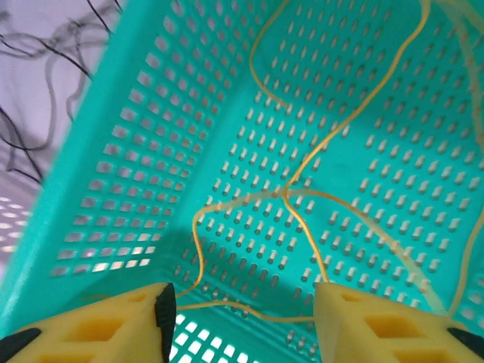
### need to line up on the teal basket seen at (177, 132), how much each way
(1) 0.043 m right and 0.018 m up (2) 0.043 m left and 0.018 m up
2

### i need the depth for the teal basket
(1) 0.135 m (2) 0.286 m (3) 0.197 m
3

